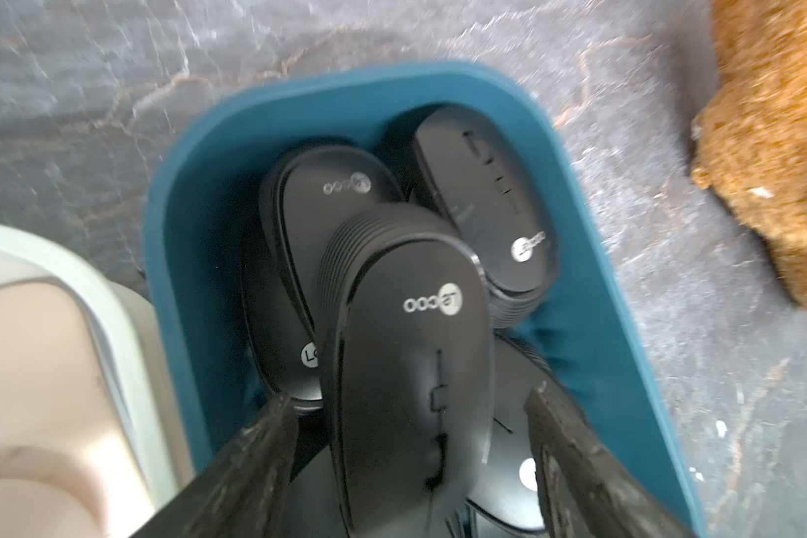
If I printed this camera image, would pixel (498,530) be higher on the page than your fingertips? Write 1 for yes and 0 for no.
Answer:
0
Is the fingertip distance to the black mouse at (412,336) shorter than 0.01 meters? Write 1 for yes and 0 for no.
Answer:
0
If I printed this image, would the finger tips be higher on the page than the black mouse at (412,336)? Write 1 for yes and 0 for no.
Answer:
0
